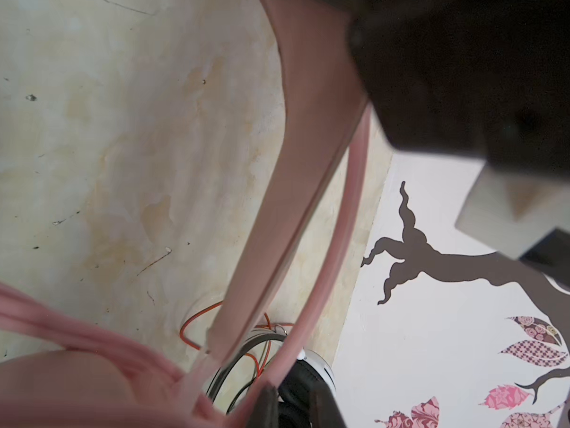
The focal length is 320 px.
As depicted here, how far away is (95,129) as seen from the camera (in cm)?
22.7

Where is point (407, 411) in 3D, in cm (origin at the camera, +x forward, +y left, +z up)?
(64.6, -25.3, -38.2)

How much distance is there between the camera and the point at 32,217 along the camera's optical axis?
0.692 ft

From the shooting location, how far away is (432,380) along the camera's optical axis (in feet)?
2.046

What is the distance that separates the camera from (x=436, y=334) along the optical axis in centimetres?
62.7

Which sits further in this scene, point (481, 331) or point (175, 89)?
point (481, 331)

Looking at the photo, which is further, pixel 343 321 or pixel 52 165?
pixel 343 321

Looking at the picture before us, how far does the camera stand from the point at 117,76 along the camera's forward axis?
0.229 metres

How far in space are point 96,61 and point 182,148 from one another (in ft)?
0.278

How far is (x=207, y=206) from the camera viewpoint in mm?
319

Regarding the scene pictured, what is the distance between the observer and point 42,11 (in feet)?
0.625

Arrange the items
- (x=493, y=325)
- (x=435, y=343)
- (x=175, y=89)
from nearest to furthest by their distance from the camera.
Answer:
1. (x=175, y=89)
2. (x=493, y=325)
3. (x=435, y=343)

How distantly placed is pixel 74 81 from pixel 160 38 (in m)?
0.070

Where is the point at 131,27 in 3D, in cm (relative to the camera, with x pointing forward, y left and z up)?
(22.8, 10.8, 12.2)

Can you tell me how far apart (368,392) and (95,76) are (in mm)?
725

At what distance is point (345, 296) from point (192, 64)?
0.507m

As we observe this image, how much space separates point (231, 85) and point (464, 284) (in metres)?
0.555

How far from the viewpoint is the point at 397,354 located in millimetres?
665

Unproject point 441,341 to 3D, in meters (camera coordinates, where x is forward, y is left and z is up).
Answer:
(0.621, -0.310, -0.237)

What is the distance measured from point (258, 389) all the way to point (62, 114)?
203 millimetres

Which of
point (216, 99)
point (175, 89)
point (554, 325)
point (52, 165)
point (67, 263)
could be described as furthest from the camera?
point (554, 325)

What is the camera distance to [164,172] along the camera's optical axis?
0.898 feet

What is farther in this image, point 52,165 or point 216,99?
point 216,99
